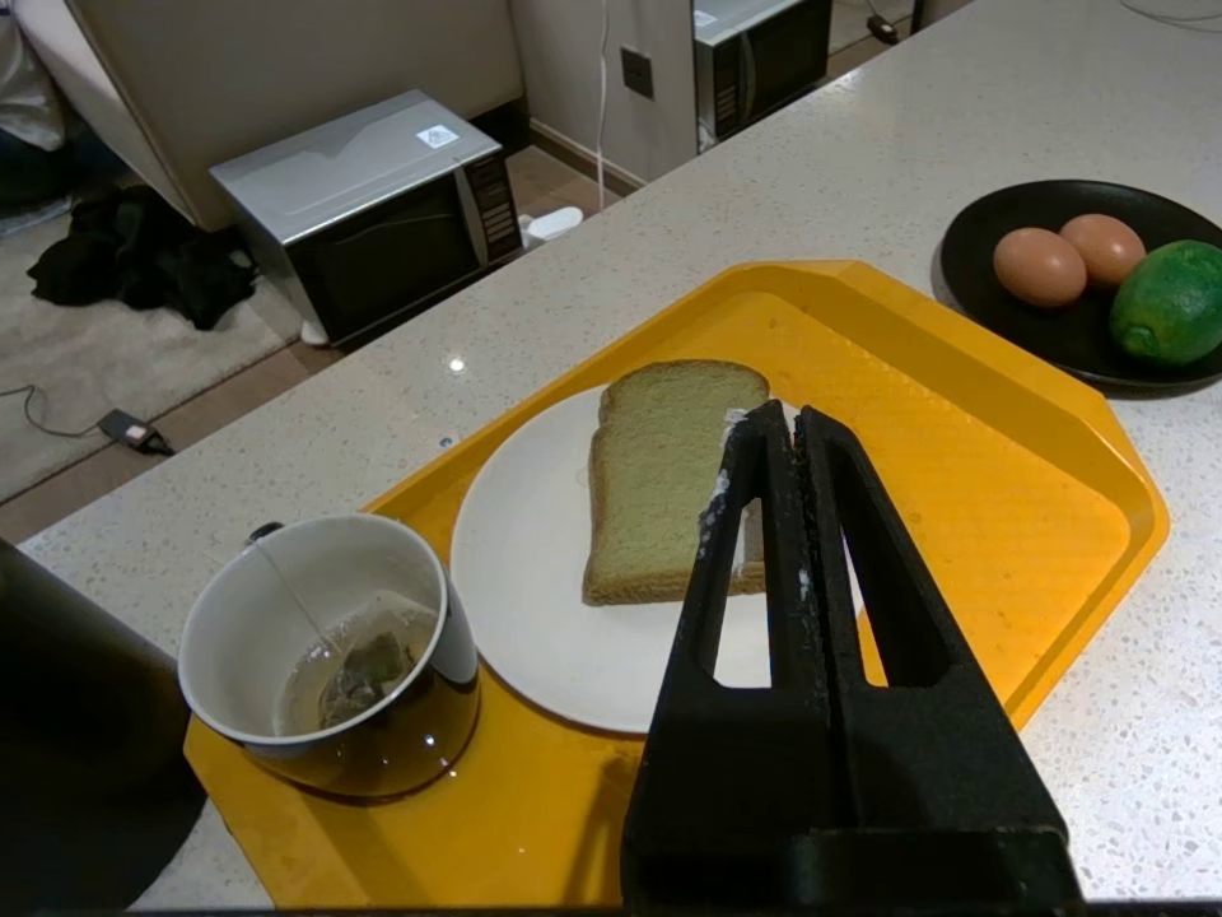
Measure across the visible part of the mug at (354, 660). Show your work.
Real size ≈ 11.8 cm
Endpoints: (224, 567), (467, 741)
Apparent size = √((467 − 224)² + (741 − 567)²) = 299 px
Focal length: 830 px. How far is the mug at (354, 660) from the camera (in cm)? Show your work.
Distance = focal length × real size / apparent size = 830 × 11.8 / 299 = 32.8 cm
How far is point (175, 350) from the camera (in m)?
1.823
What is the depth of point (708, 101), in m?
2.181
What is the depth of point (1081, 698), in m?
0.379
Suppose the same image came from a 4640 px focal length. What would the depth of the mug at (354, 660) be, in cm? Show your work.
Distance = focal length × real size / apparent size = 4640 × 11.8 / 299 = 183.1 cm
